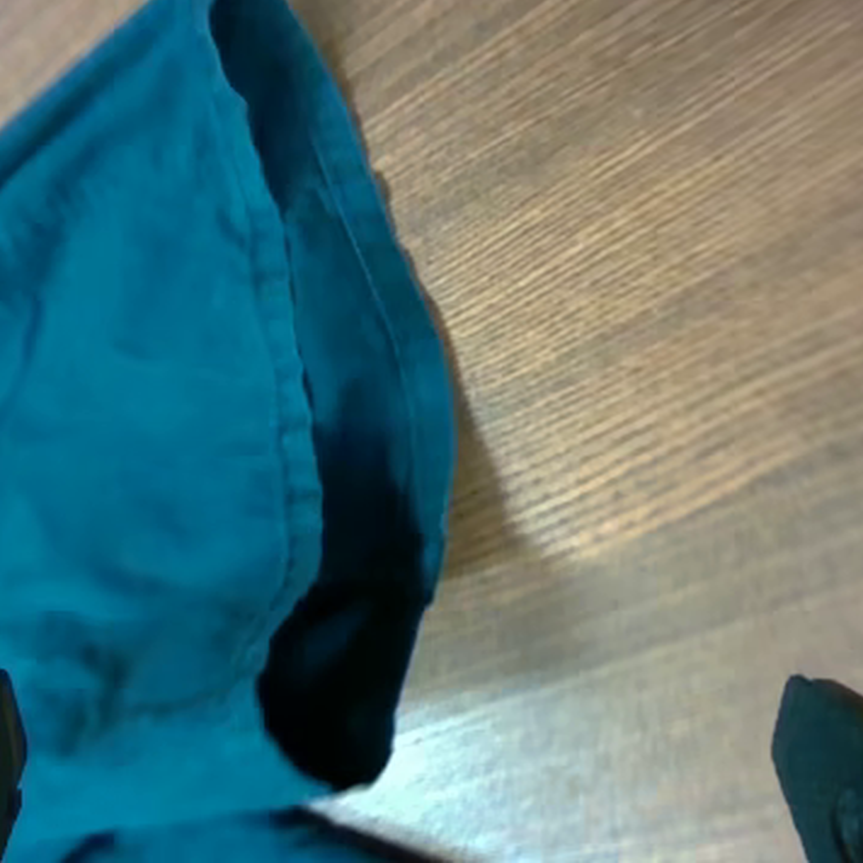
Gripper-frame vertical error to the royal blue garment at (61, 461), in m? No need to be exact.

Move 0.05 m down.

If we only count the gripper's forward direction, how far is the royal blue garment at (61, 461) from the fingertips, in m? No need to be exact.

Something like 0.16 m.

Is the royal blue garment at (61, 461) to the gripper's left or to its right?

Left!

